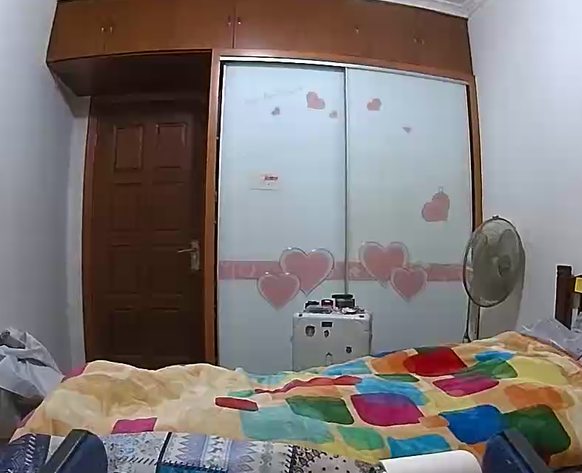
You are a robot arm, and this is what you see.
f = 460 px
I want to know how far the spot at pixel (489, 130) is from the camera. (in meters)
2.45 metres
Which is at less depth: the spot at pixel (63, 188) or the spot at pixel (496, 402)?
the spot at pixel (496, 402)
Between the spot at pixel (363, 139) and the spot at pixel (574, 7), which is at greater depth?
the spot at pixel (363, 139)
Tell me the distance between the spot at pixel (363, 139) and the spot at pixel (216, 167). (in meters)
0.83 metres
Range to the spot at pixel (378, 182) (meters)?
2.51 metres
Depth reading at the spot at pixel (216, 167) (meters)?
2.41 metres
